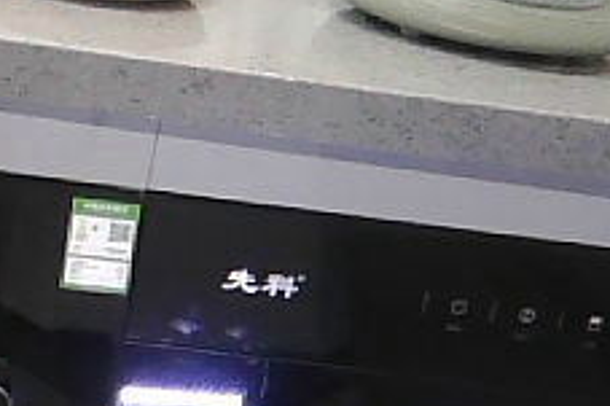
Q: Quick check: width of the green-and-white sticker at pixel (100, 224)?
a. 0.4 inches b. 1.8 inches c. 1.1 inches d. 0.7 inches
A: b
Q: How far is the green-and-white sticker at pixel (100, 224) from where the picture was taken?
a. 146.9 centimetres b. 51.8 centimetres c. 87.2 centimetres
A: c
